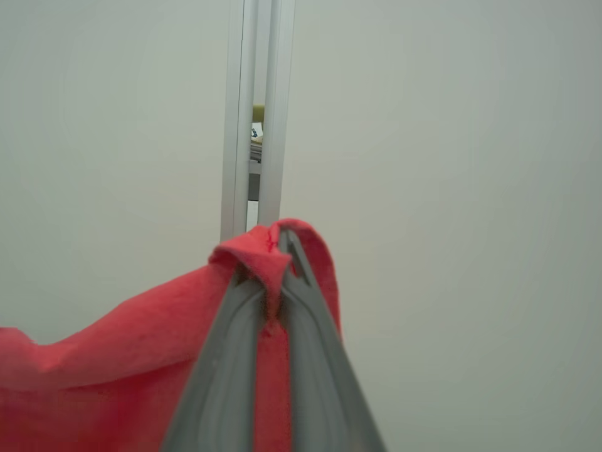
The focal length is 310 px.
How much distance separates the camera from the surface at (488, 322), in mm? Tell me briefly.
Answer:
Measured from the camera, the surface at (488, 322) is 461 millimeters away.
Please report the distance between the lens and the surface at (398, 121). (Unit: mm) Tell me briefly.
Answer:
Looking through the camera, the surface at (398, 121) is about 428 millimeters away.
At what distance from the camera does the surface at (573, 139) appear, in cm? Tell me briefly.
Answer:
Measured from the camera, the surface at (573, 139) is 42.7 centimeters away.
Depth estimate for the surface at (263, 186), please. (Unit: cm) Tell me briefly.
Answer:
Measured from the camera, the surface at (263, 186) is 44.2 centimeters away.
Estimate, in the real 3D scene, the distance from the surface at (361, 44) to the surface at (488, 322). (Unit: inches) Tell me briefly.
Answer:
The estimated distance from the surface at (488, 322) to the surface at (361, 44) is 17.0 inches.
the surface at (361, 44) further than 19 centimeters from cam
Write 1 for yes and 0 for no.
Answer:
1
